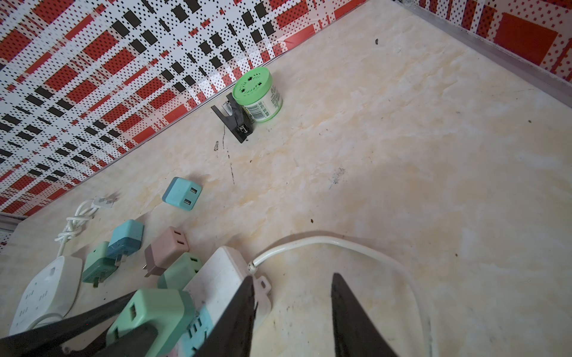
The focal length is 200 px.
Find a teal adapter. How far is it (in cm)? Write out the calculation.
Pixel: (164, 308)
Opposite edges: (127, 304), (177, 341)
Size in the image = sqrt((177 - 127)^2 + (341 - 304)^2) = 62 px
Physical size ≈ 4.8 cm
Distance from the camera = focal length * physical size / size in the image = 200 * 4.8 / 62 = 15.5 cm
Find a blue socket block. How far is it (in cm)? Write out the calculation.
Pixel: (181, 194)
Opposite edges: (168, 186), (196, 200)
Size in the image = sqrt((196 - 168)^2 + (200 - 186)^2) = 31 px
Physical size ≈ 4.9 cm
Distance from the camera = focal length * physical size / size in the image = 200 * 4.9 / 31 = 31.6 cm
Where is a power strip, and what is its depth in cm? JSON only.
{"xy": [211, 289], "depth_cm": 19.8}
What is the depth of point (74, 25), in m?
0.360
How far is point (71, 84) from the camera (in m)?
0.426
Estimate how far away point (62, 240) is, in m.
0.393
